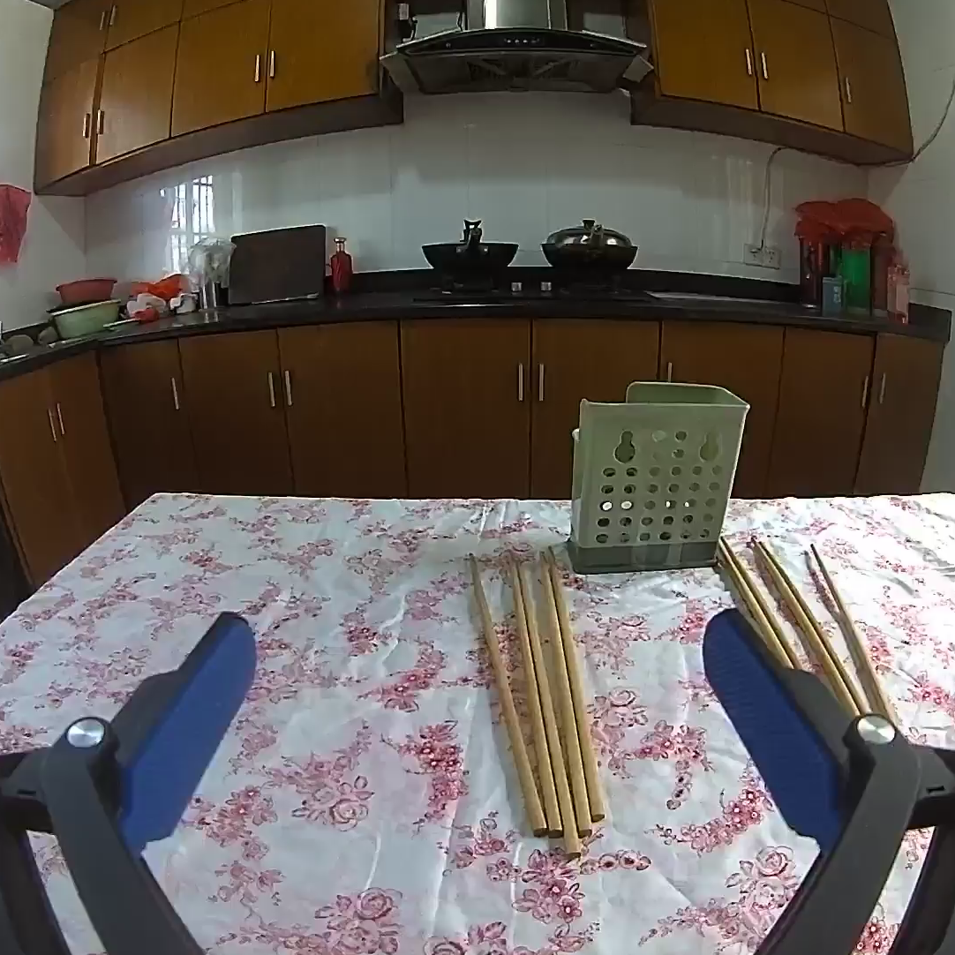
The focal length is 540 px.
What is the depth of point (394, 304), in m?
1.54
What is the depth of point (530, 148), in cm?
180.9
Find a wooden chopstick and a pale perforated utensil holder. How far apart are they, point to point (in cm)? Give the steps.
Wooden chopstick: pixel (482, 607), depth ≈ 38.4 cm
Pale perforated utensil holder: pixel (653, 460), depth ≈ 39.5 cm
Offset across the image ≈ 16.7 cm
Depth offset = 39.5 − 38.4 = 1.1 cm
Total distance = √(offset across the image² + depth offset²) = √(16.7² + 1.1²) = 16.7 cm
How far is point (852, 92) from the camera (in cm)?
128.6
